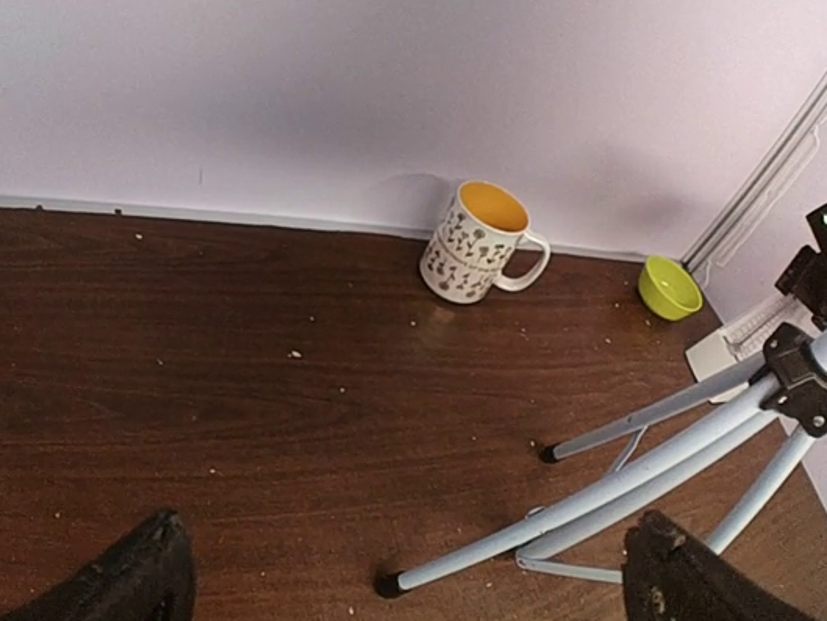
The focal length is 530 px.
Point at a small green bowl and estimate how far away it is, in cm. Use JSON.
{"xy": [669, 291], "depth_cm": 77.4}
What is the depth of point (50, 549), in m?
0.286
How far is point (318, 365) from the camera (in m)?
0.487
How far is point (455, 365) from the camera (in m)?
0.545
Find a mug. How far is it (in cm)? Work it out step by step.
Position in the image: (458, 258)
Edge pixels: (461, 302), (516, 200)
Span in pixels = sqrt((516 - 461)^2 + (302 - 200)^2) = 116 px
Actual span ≈ 13.1 cm
Depth = focal length * actual span / span in pixels = 530 * 13.1 / 116 = 59.9 cm
